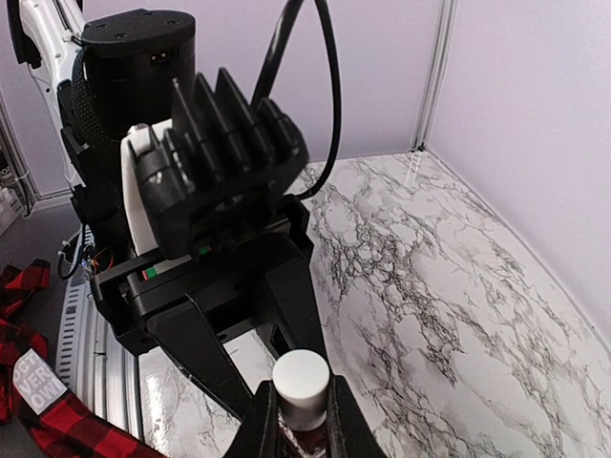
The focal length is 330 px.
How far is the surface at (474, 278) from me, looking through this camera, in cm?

49.7cm.

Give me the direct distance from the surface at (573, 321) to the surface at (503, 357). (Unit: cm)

19.4cm.

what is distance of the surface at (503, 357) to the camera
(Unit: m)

0.384m.

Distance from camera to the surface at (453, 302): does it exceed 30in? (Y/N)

N.

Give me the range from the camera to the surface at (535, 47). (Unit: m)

0.457m.

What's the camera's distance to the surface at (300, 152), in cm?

6.4cm.

